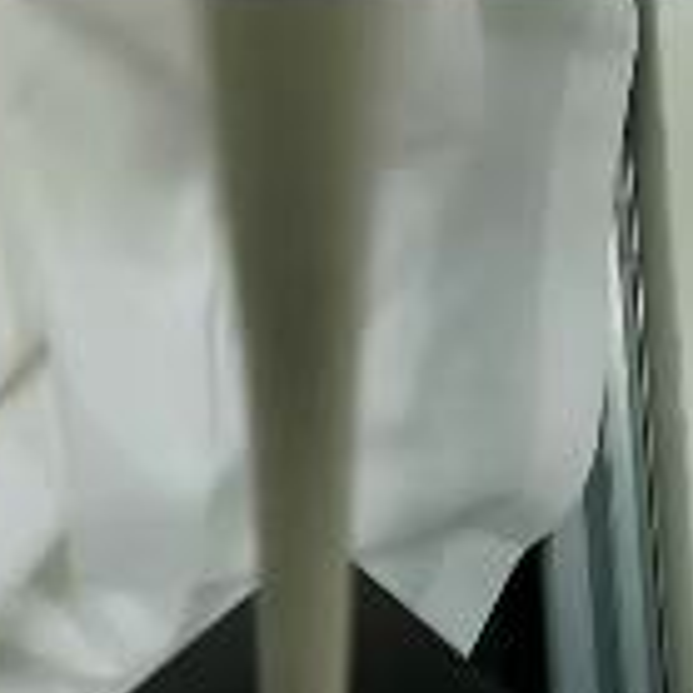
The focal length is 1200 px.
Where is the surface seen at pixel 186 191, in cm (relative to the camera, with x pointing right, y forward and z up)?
(-3.5, 26.6, 3.4)

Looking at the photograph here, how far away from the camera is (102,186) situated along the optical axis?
0.258 metres

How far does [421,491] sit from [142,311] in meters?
0.089

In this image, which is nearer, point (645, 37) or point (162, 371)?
point (162, 371)

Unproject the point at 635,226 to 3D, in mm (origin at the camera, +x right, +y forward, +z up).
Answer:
(80, 342, 33)

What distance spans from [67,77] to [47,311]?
51mm

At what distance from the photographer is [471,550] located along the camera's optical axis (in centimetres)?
31.4

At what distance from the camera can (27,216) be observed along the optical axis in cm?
25.1

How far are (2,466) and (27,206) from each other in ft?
0.180

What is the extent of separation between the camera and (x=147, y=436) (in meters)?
0.254

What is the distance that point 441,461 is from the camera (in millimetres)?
304

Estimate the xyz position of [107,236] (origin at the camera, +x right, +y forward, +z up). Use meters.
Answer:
(-0.051, 0.257, 0.024)

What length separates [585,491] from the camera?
333mm

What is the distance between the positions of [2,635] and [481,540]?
125 mm

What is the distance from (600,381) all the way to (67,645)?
153 mm

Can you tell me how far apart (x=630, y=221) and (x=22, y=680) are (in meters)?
0.203

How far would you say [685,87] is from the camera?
0.347m

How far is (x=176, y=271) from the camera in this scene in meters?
0.261

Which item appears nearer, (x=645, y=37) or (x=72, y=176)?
(x=72, y=176)

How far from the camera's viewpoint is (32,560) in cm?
25.1
